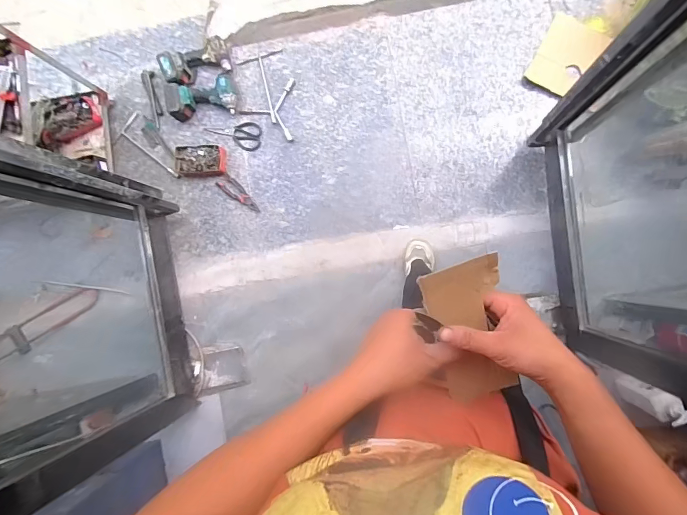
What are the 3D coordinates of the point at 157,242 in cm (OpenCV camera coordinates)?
(-64.3, -5.3, 144.1)

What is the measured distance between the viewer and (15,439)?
965 millimetres

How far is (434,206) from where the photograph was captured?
4.617ft

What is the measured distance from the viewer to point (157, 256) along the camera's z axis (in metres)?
1.439

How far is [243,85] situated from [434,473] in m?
1.529

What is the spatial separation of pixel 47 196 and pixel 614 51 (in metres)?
1.410

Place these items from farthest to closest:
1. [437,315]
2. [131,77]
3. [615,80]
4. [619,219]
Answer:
1. [131,77]
2. [619,219]
3. [615,80]
4. [437,315]

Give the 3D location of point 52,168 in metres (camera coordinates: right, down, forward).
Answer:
(-0.652, -0.203, 0.959)

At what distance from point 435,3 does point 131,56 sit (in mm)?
1236

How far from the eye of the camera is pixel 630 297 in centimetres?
122.4

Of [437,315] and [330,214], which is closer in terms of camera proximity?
[437,315]

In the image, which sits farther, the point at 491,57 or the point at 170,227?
the point at 170,227

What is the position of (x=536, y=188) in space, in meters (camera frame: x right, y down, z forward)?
(0.706, -0.251, 1.343)

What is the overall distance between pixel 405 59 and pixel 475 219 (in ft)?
2.129

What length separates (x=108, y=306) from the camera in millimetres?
1594

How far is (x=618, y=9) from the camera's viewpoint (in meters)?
1.285

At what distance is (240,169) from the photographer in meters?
1.505

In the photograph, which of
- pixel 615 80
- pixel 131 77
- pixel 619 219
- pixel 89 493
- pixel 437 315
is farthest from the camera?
pixel 131 77

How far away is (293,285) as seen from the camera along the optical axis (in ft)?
4.780

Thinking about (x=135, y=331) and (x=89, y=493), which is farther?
(x=135, y=331)

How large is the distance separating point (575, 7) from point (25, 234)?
7.294 feet

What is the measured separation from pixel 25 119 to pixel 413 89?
3.889 ft

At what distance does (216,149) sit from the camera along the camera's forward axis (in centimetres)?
147.3
